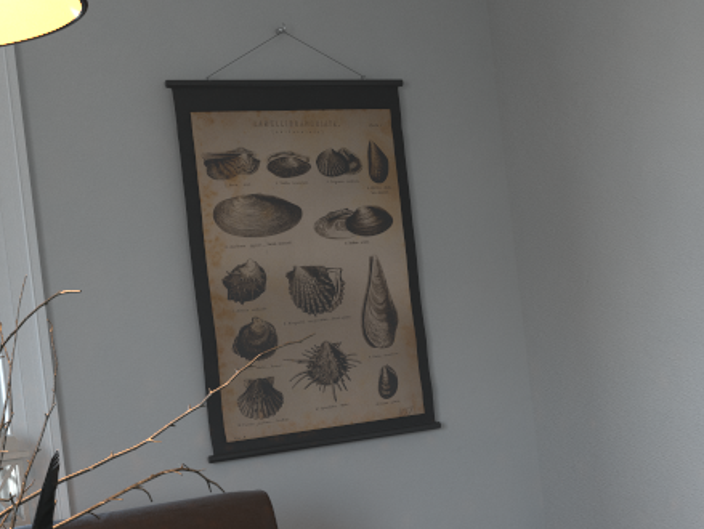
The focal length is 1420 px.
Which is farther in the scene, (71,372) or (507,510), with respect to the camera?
(507,510)

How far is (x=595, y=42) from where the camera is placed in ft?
14.2

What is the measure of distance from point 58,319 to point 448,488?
1.37 meters

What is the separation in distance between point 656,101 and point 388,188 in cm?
94

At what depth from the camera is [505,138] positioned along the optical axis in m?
4.82

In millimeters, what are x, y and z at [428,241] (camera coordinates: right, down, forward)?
(254, -76, 4681)

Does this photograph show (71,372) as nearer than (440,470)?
Yes

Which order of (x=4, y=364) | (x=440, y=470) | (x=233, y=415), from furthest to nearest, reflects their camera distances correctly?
(x=440, y=470) → (x=233, y=415) → (x=4, y=364)

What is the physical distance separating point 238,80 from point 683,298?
149cm

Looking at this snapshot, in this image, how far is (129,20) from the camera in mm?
4312

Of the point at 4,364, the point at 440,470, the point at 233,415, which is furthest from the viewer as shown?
the point at 440,470

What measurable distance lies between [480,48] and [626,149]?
813mm

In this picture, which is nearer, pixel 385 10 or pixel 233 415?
pixel 233 415

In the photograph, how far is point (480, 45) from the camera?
4.85 metres

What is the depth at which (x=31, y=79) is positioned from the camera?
417 centimetres

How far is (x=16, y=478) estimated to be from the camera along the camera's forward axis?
153 inches

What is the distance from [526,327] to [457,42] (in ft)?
3.23

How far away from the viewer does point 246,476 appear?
14.2ft

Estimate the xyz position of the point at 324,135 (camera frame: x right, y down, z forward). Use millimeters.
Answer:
(-81, -400, 4505)

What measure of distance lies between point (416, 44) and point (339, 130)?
0.44 metres

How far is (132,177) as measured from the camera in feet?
14.0

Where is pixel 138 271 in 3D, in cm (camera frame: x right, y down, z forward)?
(-62, 2, 424)

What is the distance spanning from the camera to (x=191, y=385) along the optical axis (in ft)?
14.0
